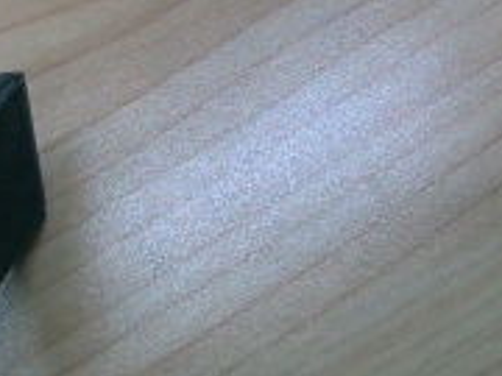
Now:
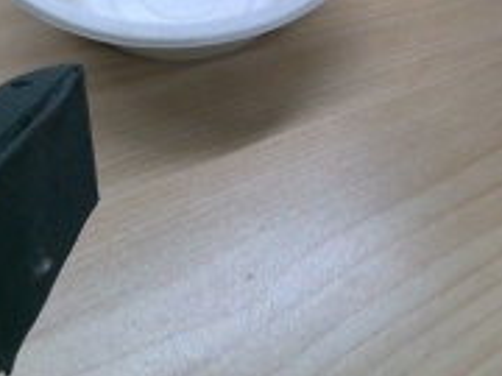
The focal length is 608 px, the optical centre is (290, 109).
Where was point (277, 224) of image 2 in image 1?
out of view
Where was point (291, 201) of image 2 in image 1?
out of view
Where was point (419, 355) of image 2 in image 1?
[421, 38]
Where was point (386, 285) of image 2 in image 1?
out of view
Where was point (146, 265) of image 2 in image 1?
out of view
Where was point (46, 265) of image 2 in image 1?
on the gripper
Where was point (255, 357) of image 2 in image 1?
[163, 46]
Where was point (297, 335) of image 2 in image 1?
[229, 16]
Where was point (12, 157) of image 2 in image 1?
on the gripper
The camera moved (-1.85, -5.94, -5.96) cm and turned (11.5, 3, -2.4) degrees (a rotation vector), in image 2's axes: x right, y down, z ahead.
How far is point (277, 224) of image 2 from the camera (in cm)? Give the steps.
Same point in image 1: out of view, so can't triangulate
Estimated depth ~ 19.0 cm
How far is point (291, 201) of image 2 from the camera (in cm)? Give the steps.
Same point in image 1: out of view, so can't triangulate
Estimated depth ~ 19.5 cm
